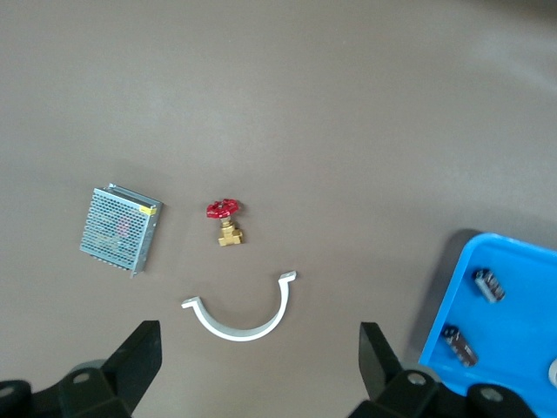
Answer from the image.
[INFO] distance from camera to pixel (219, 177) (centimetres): 55.2
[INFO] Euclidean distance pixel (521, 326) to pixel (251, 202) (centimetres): 47.9
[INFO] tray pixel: (452, 306)
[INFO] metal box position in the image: (118, 228)
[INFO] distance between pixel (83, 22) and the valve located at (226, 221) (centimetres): 39.4
